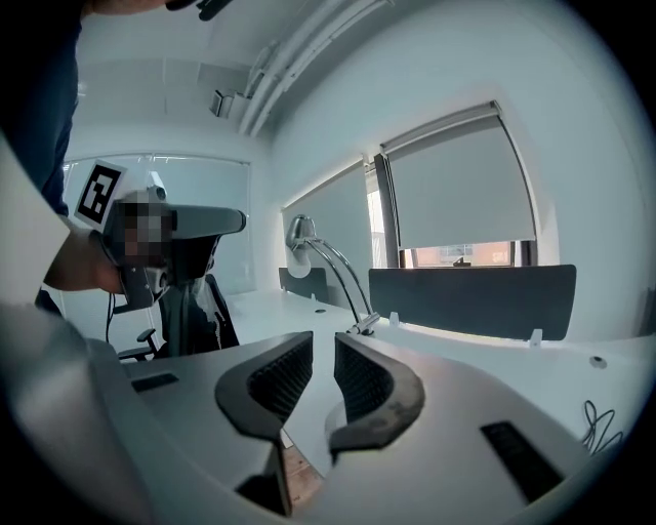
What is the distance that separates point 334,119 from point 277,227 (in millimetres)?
1330

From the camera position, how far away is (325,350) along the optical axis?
1.671 ft

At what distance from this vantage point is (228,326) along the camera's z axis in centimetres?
105.6

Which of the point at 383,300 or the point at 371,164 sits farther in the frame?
the point at 371,164

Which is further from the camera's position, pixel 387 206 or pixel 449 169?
pixel 387 206

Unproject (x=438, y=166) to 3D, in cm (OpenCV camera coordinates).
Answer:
(57.4, -48.3, 63.4)

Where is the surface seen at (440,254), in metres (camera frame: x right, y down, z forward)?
(0.781, -0.032, 0.939)

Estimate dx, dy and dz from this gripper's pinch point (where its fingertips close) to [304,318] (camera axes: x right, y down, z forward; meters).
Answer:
(-0.120, 0.274, 0.716)

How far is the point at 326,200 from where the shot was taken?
1227 millimetres

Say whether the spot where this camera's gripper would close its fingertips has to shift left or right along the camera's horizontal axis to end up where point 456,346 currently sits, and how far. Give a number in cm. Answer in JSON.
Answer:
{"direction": "right", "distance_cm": 44.4}

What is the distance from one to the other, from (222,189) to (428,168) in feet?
6.384

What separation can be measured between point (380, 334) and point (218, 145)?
7.978ft

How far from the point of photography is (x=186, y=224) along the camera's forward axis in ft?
0.366

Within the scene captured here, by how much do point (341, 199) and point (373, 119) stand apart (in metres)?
0.571

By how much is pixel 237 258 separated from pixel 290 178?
104.5 centimetres

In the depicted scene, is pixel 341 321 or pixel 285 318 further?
pixel 285 318

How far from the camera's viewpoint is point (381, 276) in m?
0.675

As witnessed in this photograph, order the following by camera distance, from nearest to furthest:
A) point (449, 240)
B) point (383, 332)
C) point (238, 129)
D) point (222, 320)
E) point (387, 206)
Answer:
point (383, 332) < point (449, 240) < point (387, 206) < point (222, 320) < point (238, 129)

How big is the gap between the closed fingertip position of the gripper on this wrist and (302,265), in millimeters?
205

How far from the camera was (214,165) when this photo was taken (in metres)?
1.399

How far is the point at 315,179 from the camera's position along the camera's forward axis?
1.244 metres

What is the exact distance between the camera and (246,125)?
1.412 m

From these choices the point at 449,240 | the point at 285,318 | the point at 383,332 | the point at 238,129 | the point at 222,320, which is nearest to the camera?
the point at 383,332

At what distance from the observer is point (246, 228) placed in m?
1.658

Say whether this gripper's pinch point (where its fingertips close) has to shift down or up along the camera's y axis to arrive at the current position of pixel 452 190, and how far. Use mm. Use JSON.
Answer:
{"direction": "up", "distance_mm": 394}

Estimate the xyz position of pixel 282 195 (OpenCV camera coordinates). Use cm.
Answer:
(-49.9, -70.6, 159.7)

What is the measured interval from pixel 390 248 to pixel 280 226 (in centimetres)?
142.7
